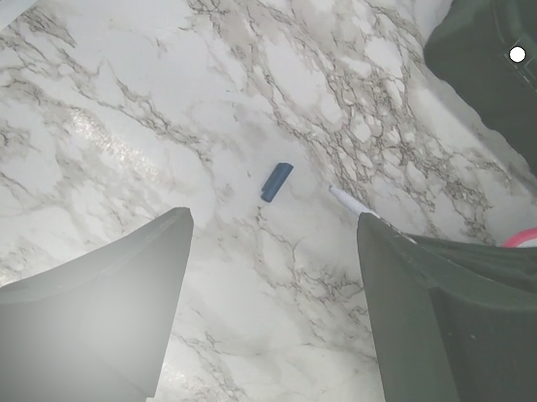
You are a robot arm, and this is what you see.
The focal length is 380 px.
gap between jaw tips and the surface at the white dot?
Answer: 0.341 m.
